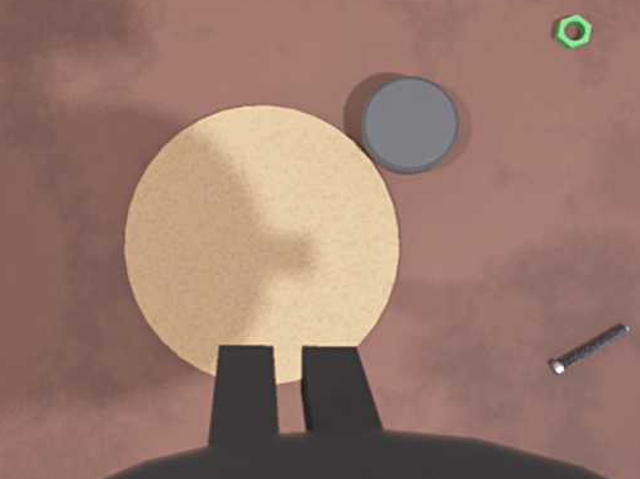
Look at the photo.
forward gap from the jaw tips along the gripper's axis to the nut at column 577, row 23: 12 cm
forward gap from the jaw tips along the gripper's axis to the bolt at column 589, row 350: 9 cm
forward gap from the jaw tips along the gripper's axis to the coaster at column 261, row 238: 11 cm
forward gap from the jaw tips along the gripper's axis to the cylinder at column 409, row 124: 10 cm
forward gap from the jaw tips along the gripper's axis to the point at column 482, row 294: 10 cm
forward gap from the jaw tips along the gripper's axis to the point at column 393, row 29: 13 cm
